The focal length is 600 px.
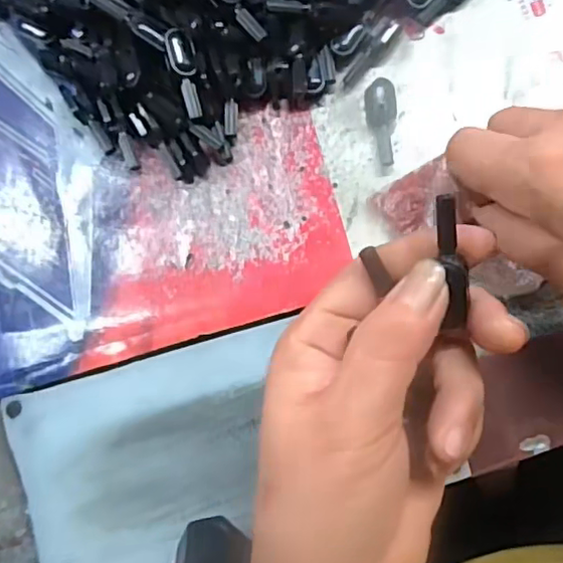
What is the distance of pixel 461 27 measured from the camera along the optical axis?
29.7cm

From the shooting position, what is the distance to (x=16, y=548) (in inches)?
12.33

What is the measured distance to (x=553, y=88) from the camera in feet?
0.927

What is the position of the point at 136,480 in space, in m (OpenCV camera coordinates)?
(-0.061, 0.088, 0.294)

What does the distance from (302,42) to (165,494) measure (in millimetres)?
221

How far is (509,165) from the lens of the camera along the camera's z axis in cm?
19.9

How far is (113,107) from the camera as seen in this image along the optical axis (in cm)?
31.3

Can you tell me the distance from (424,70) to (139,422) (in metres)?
0.221

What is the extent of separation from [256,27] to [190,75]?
40 millimetres

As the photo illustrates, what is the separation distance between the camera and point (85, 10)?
30.2 cm

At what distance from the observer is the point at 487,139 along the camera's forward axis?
213 millimetres

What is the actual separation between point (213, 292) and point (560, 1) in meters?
0.232

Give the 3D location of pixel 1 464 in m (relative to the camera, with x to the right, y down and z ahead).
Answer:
(-0.125, 0.084, 0.316)

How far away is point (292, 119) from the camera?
0.308 m

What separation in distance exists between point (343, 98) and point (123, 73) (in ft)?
0.347

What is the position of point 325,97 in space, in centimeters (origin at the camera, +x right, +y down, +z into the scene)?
(2.6, -9.5, 30.5)

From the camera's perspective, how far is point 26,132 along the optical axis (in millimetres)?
335

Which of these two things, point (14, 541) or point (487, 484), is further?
point (487, 484)

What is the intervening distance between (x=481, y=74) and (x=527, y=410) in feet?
0.560

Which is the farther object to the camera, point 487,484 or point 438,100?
point 487,484
